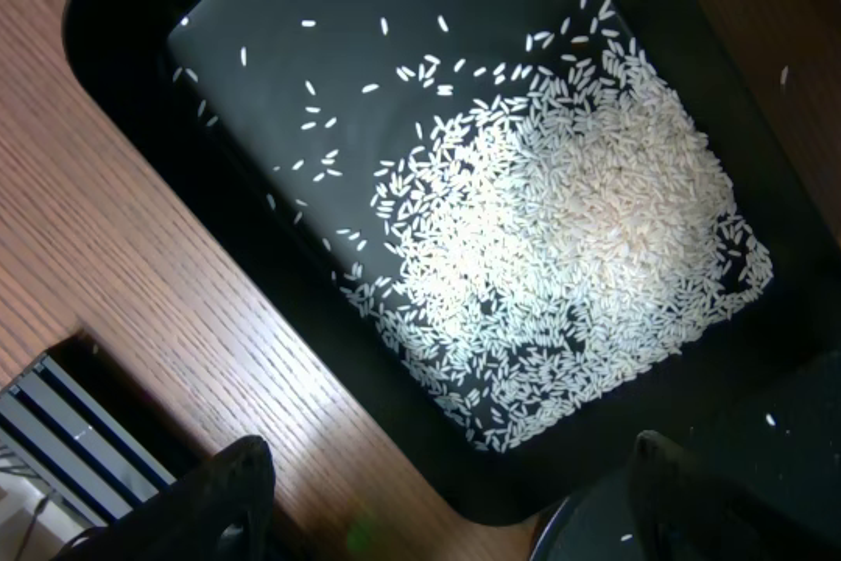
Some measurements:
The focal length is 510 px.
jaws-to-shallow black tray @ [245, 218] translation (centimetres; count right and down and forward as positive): (-9, 0, 14)
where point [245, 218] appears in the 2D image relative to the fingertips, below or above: above
